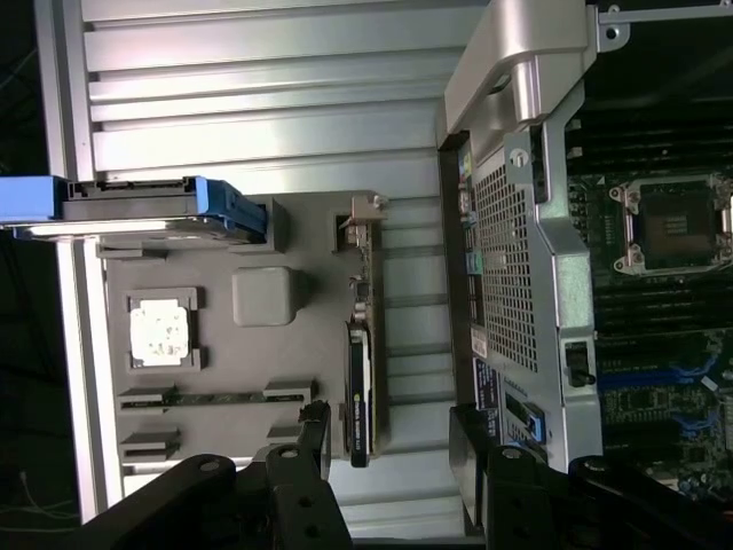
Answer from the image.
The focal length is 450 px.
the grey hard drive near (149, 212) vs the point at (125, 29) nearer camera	The grey hard drive near (149, 212)
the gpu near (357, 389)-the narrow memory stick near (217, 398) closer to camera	The gpu
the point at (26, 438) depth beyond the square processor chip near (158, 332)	861 millimeters
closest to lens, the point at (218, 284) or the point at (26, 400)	The point at (218, 284)
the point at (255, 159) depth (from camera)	362 millimeters
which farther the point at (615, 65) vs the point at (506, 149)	The point at (615, 65)
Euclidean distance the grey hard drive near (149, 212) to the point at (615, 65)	269 millimeters
